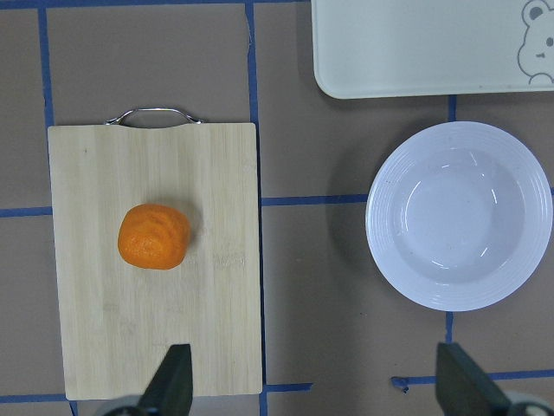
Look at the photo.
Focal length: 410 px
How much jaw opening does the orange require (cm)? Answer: 7.5
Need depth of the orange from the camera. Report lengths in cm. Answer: 42.4
